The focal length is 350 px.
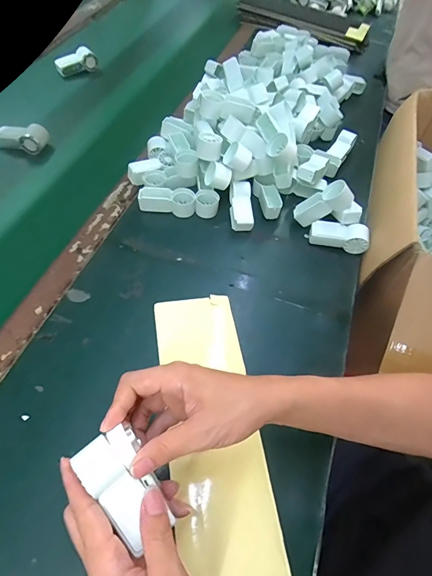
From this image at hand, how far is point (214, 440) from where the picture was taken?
0.281 metres

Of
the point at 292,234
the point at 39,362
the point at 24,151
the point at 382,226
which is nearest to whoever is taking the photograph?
the point at 39,362

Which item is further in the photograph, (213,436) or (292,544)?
(292,544)

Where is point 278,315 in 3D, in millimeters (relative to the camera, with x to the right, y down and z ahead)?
(91, 39, 500)

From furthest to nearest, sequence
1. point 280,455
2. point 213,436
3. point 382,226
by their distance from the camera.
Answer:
point 382,226 > point 280,455 > point 213,436

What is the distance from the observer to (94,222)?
56.5cm

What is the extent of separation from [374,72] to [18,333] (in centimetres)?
109.3

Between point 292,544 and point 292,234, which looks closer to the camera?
point 292,544

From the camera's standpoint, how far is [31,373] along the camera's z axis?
0.427m

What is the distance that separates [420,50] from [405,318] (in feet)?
2.589

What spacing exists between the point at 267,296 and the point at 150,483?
11.97 inches

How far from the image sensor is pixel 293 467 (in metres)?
0.392

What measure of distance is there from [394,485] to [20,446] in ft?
1.560

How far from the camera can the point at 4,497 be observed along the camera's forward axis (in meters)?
0.358

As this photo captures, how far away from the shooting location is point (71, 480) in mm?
271

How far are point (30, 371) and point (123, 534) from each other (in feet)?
0.792

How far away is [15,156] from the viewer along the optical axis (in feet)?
2.207

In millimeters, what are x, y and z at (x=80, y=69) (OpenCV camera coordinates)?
(-329, -528, 841)

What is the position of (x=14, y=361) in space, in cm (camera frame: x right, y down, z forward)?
(-25.1, 9.2, 43.3)

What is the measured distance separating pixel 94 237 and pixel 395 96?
34.09 inches

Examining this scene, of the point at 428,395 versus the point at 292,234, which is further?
the point at 292,234

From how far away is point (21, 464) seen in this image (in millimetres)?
376

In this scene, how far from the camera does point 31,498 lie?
0.362m
